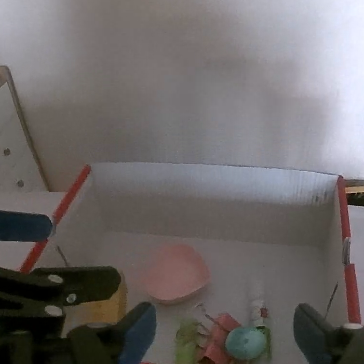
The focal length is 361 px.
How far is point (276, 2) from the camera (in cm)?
83.8
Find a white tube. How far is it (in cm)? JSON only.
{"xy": [258, 307], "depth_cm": 34.6}
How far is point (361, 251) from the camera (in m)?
0.41
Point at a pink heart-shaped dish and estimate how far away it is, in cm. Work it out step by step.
Location: (176, 274)
Edge pixels: (144, 288), (202, 257)
Size in pixels = √((202 - 144)² + (288 - 257)²) = 66 px
Actual size ≈ 6.9 cm
Distance = focal length × actual size / size in pixels = 361 × 6.9 / 66 = 37.7 cm
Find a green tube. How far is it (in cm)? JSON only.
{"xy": [188, 339], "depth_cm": 33.0}
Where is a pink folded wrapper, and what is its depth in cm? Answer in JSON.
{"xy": [220, 344], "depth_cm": 31.6}
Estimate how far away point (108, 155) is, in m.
1.22
